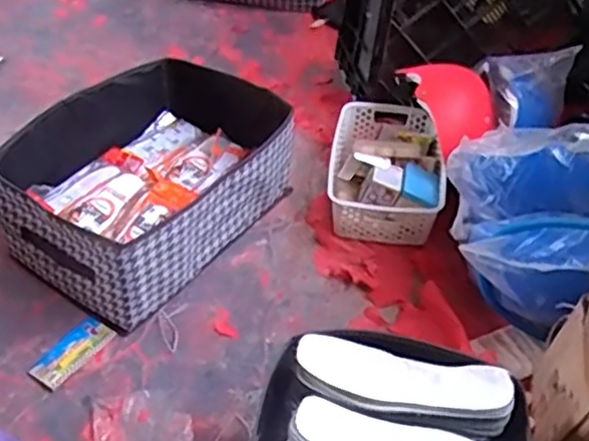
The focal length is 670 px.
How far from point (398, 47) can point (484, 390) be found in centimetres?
73.7

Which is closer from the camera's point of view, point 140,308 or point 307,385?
point 307,385

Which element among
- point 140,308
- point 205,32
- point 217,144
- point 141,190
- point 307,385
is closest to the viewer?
point 307,385

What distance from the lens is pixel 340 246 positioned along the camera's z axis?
1.144 m

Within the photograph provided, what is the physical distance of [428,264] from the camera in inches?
44.70

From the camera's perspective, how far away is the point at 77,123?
3.647ft

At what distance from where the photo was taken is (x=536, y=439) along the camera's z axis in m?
0.856

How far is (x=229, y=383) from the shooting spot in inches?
37.10

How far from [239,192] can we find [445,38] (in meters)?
0.534

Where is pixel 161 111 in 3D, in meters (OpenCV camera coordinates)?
(-0.248, -0.202, 1.239)

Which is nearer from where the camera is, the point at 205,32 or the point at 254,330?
the point at 254,330

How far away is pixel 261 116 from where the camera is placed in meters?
1.196

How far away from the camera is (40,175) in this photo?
1.086m

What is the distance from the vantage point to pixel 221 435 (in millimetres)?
885

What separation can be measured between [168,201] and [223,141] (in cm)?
19.6

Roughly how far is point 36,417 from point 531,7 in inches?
44.33

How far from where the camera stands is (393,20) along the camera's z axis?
1.221 meters

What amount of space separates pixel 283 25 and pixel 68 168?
77.5 cm

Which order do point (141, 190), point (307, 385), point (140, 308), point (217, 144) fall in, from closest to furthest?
point (307, 385) < point (140, 308) < point (141, 190) < point (217, 144)

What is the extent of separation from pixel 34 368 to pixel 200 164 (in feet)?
1.461

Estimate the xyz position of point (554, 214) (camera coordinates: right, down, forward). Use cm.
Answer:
(34.8, -0.7, 91.2)

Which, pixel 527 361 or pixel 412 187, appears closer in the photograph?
pixel 527 361

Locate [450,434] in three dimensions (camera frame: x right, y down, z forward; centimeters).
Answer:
(16.6, 22.8, 72.2)
